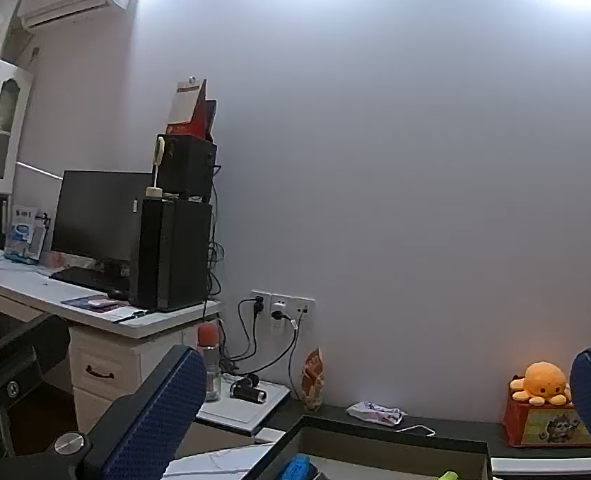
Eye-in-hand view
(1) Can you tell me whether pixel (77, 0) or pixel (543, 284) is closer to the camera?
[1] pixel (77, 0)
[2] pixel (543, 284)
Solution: 2
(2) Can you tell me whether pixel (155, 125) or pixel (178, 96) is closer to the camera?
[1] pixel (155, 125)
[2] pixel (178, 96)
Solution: 2
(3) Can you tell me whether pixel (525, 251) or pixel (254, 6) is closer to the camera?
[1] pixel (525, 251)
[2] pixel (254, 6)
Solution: 1
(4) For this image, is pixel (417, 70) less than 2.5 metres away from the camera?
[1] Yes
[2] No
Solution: 1
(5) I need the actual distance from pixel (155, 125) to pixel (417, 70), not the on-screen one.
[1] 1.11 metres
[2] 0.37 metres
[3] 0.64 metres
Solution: 1
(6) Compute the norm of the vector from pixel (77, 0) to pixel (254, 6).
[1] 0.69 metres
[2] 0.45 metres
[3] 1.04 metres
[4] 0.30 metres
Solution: 3
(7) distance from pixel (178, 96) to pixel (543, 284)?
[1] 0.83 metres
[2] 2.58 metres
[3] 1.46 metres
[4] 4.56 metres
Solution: 3
